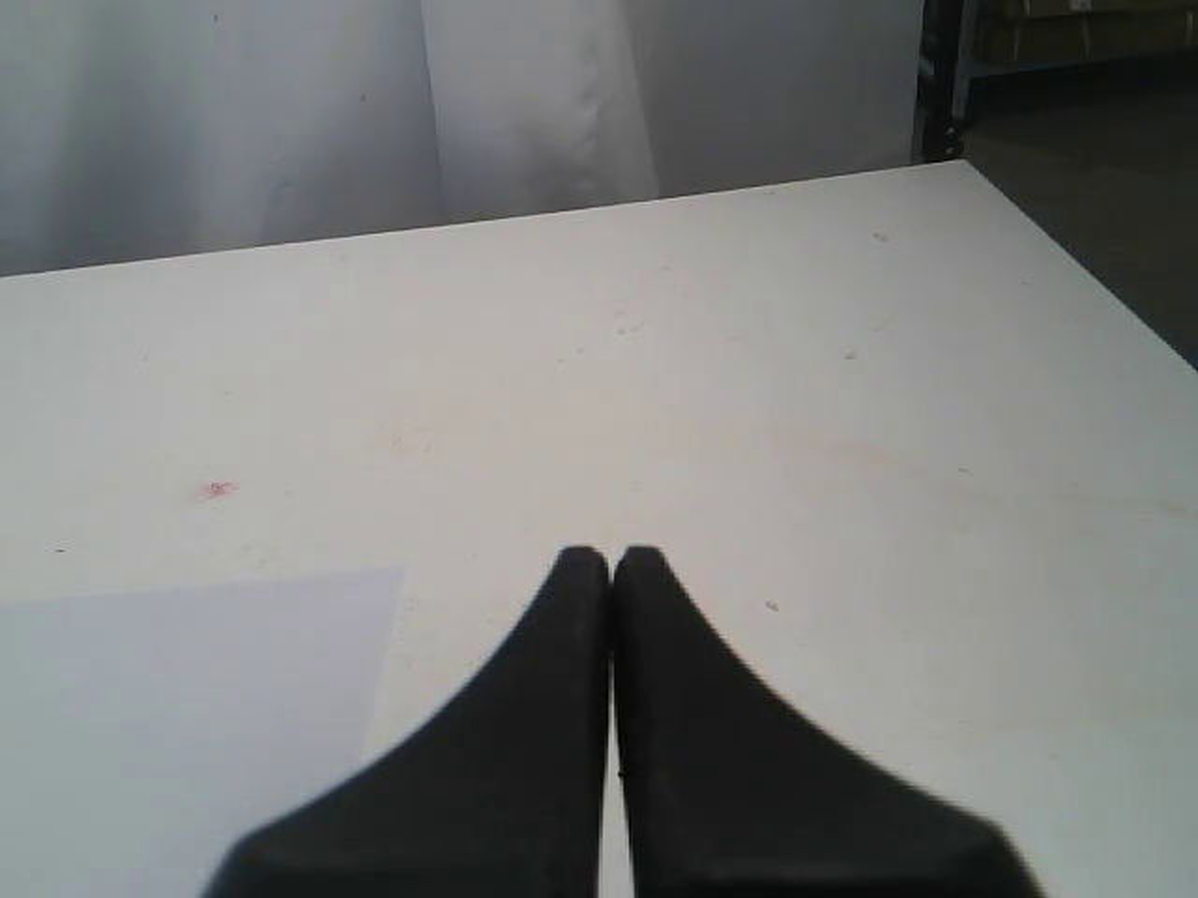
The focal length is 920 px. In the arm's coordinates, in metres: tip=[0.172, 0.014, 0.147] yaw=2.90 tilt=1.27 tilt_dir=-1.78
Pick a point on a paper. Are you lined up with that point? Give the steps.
Paper: at (173, 721)
Where the gripper would land if it went straight down: below the picture
Gap right in the picture ≈ -0.165 m
Gap up in the picture ≈ 0.120 m
Picture right, in the arm's axes = (cos(yaw), sin(yaw)) = (cos(2.90), sin(2.90)) = (-0.971, 0.239)
Picture up, in the arm's axes = (-sin(yaw), cos(yaw)) = (-0.239, -0.971)
Move = gap right · picture right + gap up · picture up = -0.165 · (-0.971, 0.239) + 0.120 · (-0.239, -0.971) = (0.132, -0.156) m
Target = tip + move = (0.172, 0.014) + (0.132, -0.156) = (0.304, -0.142) m
Length of the move = √(0.132² + (-0.156)²) = 0.204 m
Lined up (within 0.02 m)? 0.204 ≥ 0.02, so no
